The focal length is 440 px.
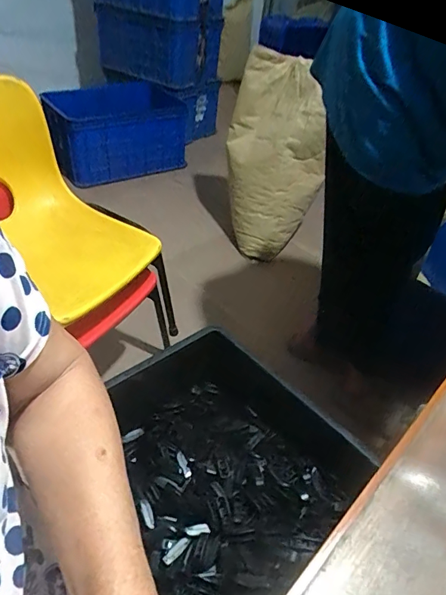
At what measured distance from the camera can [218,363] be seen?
965mm

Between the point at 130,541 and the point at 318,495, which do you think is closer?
the point at 130,541

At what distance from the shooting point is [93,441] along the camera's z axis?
30.7 centimetres

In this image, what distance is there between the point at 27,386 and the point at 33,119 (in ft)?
2.580

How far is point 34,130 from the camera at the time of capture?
3.059 ft

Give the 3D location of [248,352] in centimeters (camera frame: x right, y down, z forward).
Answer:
(5.2, 11.3, 89.8)

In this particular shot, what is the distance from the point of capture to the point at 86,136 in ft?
6.904

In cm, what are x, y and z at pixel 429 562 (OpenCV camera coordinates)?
(16.4, 21.1, 34.8)

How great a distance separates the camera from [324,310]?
135.6cm

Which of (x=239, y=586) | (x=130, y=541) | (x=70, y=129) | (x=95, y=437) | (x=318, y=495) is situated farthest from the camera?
(x=70, y=129)

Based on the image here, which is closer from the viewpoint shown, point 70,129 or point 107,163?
point 70,129

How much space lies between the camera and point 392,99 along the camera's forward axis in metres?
0.588

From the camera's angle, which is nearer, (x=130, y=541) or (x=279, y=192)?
(x=130, y=541)

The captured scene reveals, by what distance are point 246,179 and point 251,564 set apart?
4.312 ft

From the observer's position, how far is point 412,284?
1165 mm

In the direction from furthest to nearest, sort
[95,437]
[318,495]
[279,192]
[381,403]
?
[279,192] > [381,403] > [318,495] > [95,437]

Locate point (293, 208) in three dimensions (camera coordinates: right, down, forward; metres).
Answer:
(0.271, -0.342, 1.678)

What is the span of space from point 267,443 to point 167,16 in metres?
2.026

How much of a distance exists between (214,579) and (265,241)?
4.006 feet

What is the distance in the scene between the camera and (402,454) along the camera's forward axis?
417 millimetres

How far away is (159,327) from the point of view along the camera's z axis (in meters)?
1.211

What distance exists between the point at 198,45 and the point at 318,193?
0.994 meters

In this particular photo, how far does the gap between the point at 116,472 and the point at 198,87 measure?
7.423 ft
